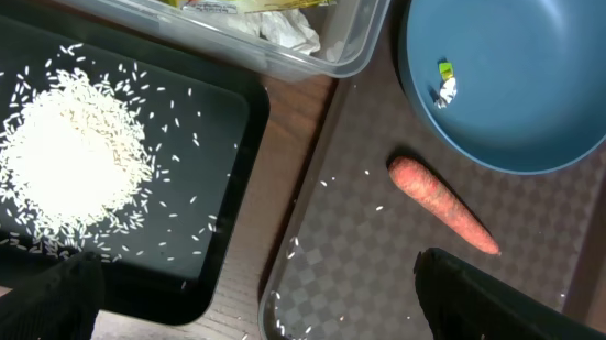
[request] After a quarter turn to the right, which edge would the carrot be closer to, the top or bottom?
a. bottom b. top
[reply] a. bottom
[request] If you counted objects on each side of the photo's vertical midline, which side's count, right or left, would include the carrot?
a. right b. left
[reply] a. right
